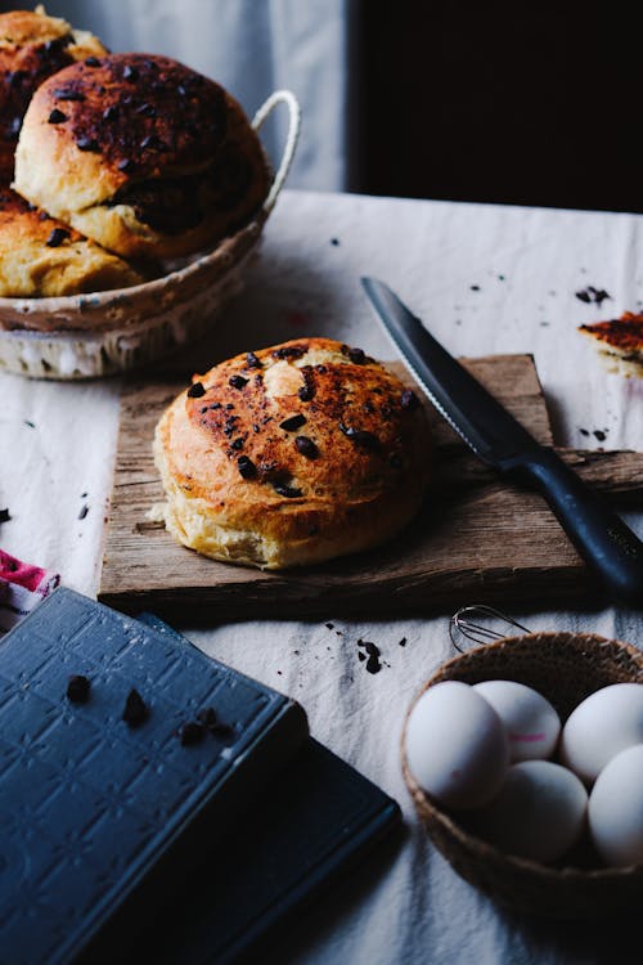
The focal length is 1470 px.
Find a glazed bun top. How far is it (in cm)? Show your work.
Location: (139, 156)
Endpoints: (23, 125), (268, 187)
Size in pixels = √((268 − 23)² + (187 − 125)²) = 253 px
Physical size ≈ 13.2 cm
Depth = focal length × physical size ÷ size in pixels = 1470 × 13.2 ÷ 253 = 76.7 cm
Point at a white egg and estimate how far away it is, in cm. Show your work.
Location: (457, 745)
Endpoints: (439, 683), (473, 807)
Size in pixels = √((473 − 439)² + (807 − 683)²) = 129 px
Physical size ≈ 4.8 cm
Depth = focal length × physical size ÷ size in pixels = 1470 × 4.8 ÷ 129 = 54.7 cm
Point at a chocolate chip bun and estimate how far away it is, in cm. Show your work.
Location: (291, 457)
Endpoints: (162, 480), (427, 431)
Size in pixels = √((427 − 162)² + (480 − 431)²) = 269 px
Physical size ≈ 12.6 cm
Depth = focal length × physical size ÷ size in pixels = 1470 × 12.6 ÷ 269 = 68.9 cm
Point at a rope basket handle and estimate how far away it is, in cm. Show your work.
Location: (288, 139)
Endpoints: (268, 214), (283, 90)
Size in pixels = √((283 − 268)² + (214 − 90)²) = 125 px
Physical size ≈ 7.1 cm
Depth = focal length × physical size ÷ size in pixels = 1470 × 7.1 ÷ 125 = 83.5 cm
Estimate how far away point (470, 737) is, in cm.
54.3
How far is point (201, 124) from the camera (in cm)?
77.9
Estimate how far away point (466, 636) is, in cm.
67.3
